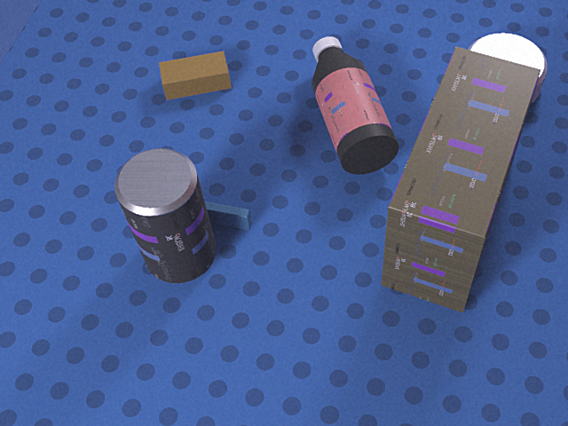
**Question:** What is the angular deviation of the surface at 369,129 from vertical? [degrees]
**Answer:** 87

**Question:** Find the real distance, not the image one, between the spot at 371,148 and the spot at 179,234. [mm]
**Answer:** 206

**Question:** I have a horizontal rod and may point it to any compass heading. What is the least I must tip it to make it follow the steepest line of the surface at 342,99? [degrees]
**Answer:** 24

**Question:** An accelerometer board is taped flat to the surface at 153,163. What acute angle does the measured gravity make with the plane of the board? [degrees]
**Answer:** 90

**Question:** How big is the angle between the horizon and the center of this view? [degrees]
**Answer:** 57

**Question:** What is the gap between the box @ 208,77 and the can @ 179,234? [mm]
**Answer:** 157

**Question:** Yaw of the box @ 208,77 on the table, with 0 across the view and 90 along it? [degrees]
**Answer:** 11

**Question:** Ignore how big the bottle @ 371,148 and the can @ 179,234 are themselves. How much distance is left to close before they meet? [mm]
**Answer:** 137

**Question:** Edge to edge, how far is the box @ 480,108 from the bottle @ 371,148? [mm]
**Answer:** 30

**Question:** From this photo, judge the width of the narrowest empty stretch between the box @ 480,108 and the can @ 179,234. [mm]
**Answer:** 154

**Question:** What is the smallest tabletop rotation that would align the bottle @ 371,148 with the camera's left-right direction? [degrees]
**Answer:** 75

